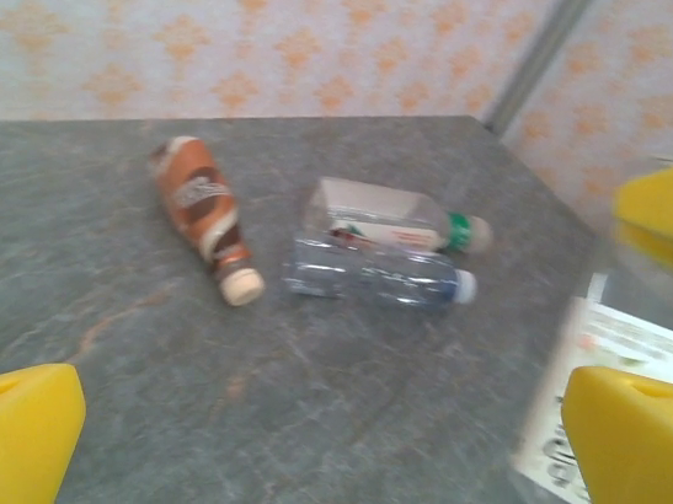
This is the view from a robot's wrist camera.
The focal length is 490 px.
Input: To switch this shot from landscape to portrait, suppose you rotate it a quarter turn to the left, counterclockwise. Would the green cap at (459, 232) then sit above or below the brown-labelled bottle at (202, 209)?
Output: above
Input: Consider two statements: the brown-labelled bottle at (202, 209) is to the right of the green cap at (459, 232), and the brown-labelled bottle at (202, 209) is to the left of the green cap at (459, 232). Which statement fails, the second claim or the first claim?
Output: the first claim
